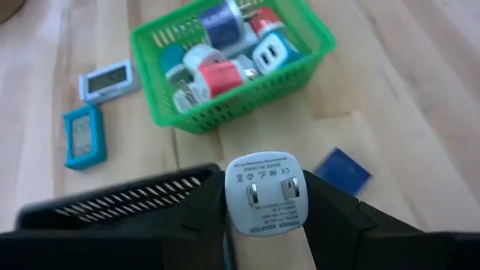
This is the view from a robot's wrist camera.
The bright green slatted plastic tray at (175, 27) within 25 centimetres of the fingers' ends?
yes

Find the left/right offset of the dark blue plug block at (339, 171) relative to the tips of the gripper.
Something like 6.3 centimetres to the right.

Tell me the along-axis distance from the gripper's tips to the dark blue plug block at (339, 171).
Approximately 6.8 centimetres.

Robot, how far forward along the gripper's axis is the blue clock at (84, 122) from your fingertips?
13.9 centimetres forward.

Is the blue clock at (84, 122) further left than the gripper is?
yes

